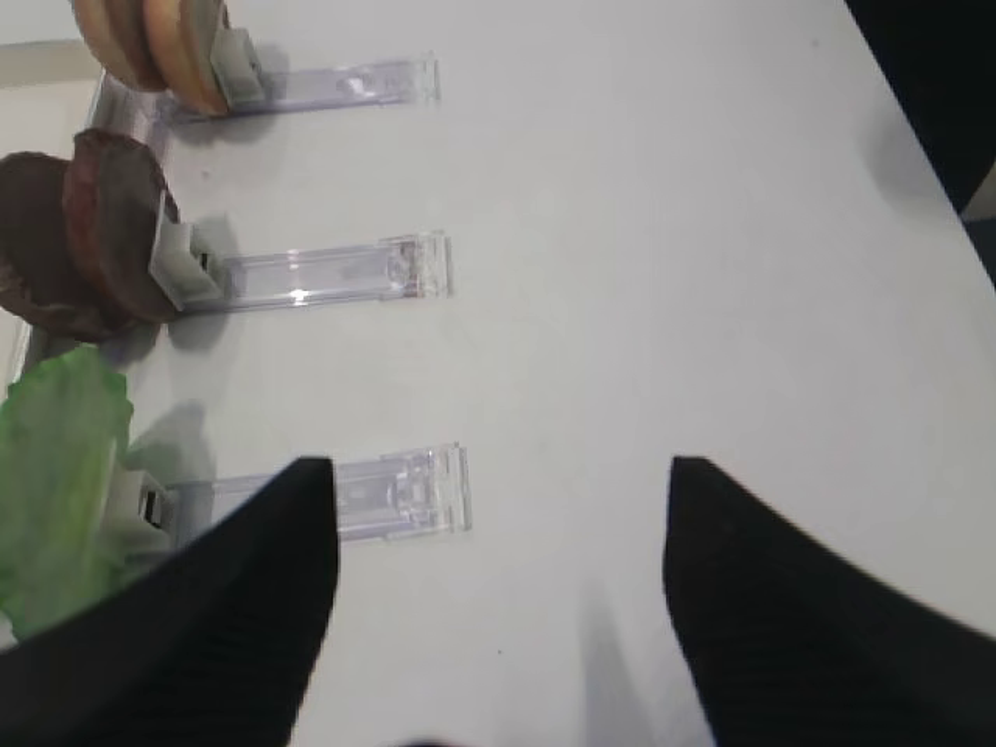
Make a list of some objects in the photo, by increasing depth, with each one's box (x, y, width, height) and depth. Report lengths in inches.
- green lettuce leaf: [0, 345, 132, 296]; 11.3 in
- bread bun slice: [62, 129, 117, 195]; 13.1 in
- bread bun slice: [0, 153, 135, 189]; 13.3 in
- clear plastic rail: [167, 444, 303, 102]; 13.4 in
- bread bun slice: [72, 0, 95, 92]; 15.3 in
- bread bun slice: [143, 0, 86, 115]; 15.6 in
- clear plastic rail: [184, 232, 267, 82]; 15.9 in
- clear plastic rail: [142, 54, 298, 70]; 19.0 in

